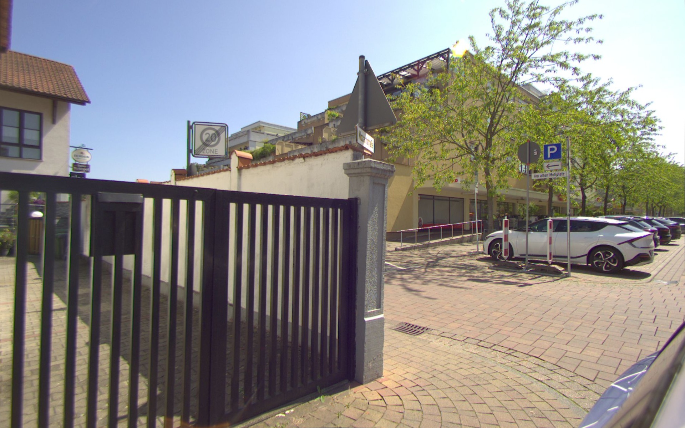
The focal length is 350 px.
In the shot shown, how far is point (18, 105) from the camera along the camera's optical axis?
16.3m

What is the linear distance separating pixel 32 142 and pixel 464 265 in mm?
19997

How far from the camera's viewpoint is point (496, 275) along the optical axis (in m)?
9.12

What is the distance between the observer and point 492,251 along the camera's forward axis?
40.1ft

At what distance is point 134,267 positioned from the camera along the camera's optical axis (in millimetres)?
8103

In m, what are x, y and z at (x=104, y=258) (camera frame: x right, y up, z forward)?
(-7.00, -1.38, 10.61)

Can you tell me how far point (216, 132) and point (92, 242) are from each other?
18.0ft

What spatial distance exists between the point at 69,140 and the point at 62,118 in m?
1.04

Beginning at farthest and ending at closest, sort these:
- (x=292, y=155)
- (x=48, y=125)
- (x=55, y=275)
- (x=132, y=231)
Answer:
(x=48, y=125) > (x=55, y=275) > (x=292, y=155) > (x=132, y=231)

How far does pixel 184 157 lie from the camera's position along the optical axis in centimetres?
663

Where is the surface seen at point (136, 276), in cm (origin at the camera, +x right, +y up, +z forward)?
(-448, -143, 788)

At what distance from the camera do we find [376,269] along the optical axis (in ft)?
32.4

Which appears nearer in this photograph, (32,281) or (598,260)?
(32,281)

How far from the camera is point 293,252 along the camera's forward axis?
158 inches

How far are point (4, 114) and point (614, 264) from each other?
24.5 meters

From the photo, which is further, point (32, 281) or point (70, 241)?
point (32, 281)

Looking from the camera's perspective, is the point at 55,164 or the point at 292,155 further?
the point at 55,164

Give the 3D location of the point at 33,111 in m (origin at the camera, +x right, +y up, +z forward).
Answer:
(-14.29, 4.46, 16.64)

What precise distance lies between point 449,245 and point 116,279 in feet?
46.1

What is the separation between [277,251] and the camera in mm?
4305

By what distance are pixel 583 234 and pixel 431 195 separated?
1212 cm

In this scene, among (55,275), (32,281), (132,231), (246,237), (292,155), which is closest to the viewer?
(132,231)

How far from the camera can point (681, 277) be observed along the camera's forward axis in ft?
30.9
